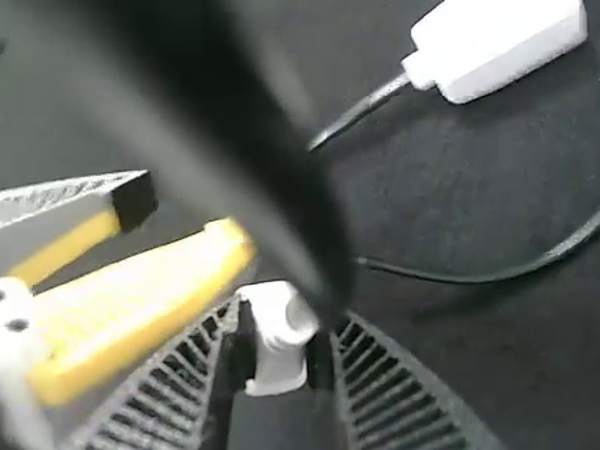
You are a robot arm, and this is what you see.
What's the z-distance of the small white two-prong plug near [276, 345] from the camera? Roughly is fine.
approx. 12 cm
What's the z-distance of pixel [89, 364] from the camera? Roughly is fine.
approx. 12 cm
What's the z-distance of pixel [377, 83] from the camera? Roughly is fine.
approx. 23 cm
